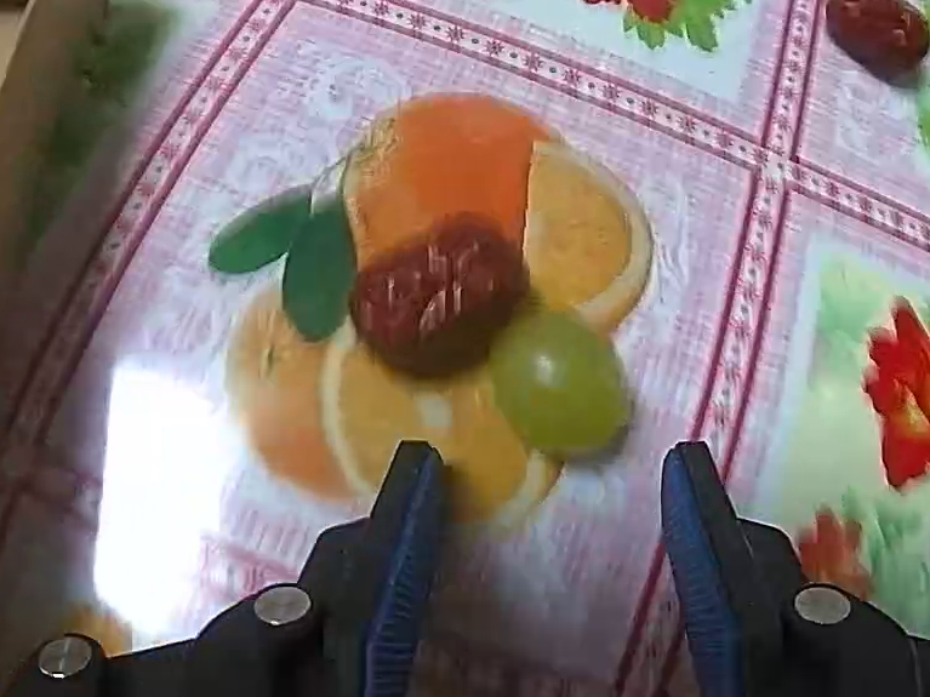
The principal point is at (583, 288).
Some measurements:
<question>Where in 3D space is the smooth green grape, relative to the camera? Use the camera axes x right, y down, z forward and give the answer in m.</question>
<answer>(0.002, 0.019, 0.122)</answer>
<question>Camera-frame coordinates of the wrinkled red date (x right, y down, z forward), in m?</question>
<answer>(-0.019, 0.003, 0.123)</answer>
